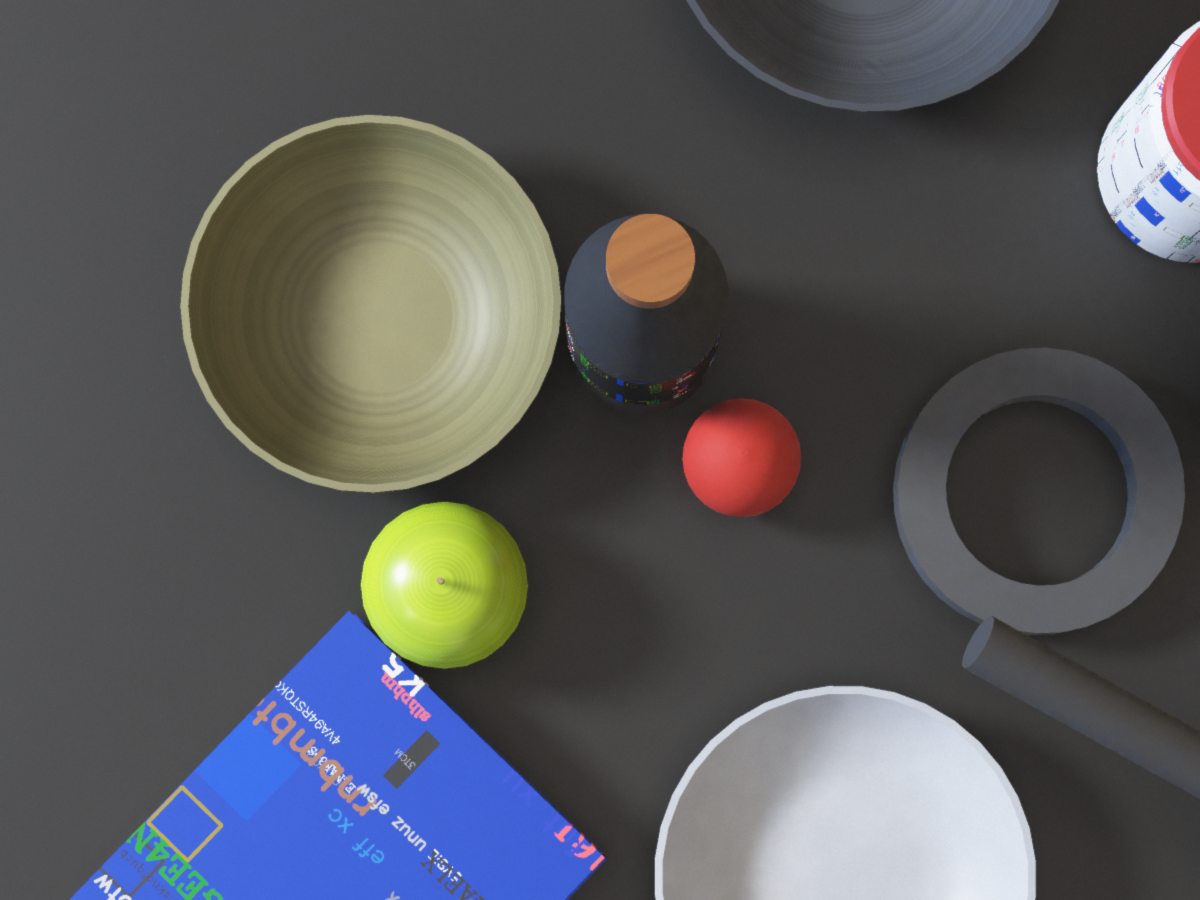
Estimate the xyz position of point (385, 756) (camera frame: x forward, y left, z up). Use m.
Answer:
(1.297, 0.084, -0.120)

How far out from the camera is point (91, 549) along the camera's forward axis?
4.392 ft

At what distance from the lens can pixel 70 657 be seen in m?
1.33

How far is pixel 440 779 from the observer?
129.6 centimetres

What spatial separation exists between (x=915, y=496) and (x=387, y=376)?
0.22 meters

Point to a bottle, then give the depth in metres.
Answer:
(644, 312), 1.144 metres

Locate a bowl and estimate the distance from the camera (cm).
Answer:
(370, 303), 134.4 cm

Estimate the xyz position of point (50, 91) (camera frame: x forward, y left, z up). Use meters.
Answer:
(1.355, 0.224, 0.146)

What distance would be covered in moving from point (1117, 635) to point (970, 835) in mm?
101

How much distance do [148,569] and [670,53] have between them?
29.8 cm

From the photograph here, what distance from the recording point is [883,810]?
1.32m

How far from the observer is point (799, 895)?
1322mm

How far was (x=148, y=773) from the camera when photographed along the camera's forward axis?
52.39 inches

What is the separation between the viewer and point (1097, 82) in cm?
135.6

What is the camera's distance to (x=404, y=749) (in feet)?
4.25

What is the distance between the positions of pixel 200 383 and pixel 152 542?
0.262ft
